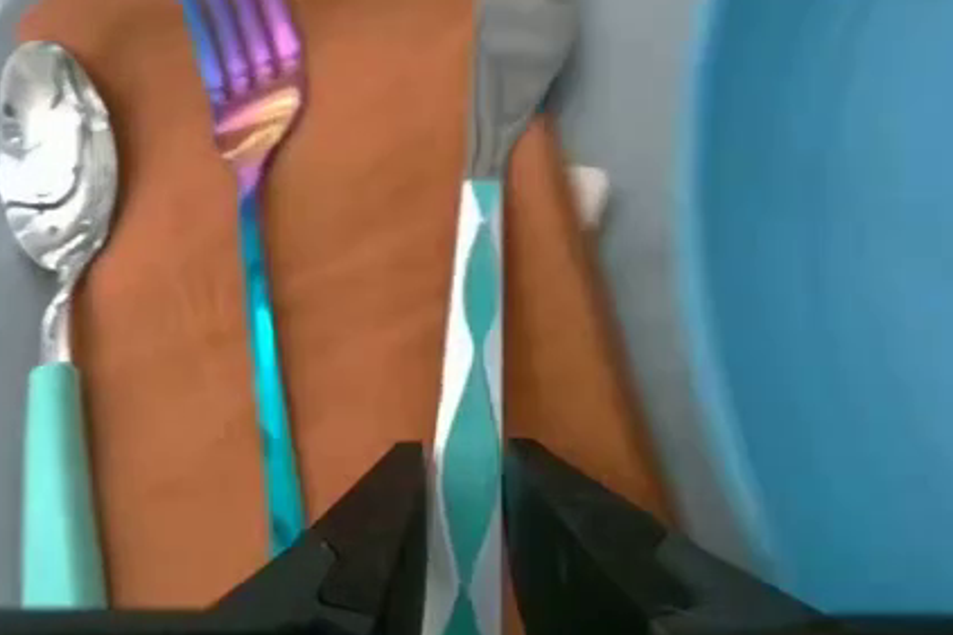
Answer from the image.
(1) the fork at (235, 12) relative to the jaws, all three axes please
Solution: 4.9 cm left, 7.1 cm up and 8.7 cm forward to get there.
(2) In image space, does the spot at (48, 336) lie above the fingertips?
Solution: Yes.
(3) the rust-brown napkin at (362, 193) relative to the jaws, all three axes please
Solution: 1.9 cm left, 3.4 cm up and 5.5 cm forward to get there.
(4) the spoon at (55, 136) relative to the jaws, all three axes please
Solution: 9.7 cm left, 4.3 cm up and 8.9 cm forward to get there.
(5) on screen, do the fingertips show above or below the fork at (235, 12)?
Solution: In the picture, the fingertips are below the fork at (235, 12).
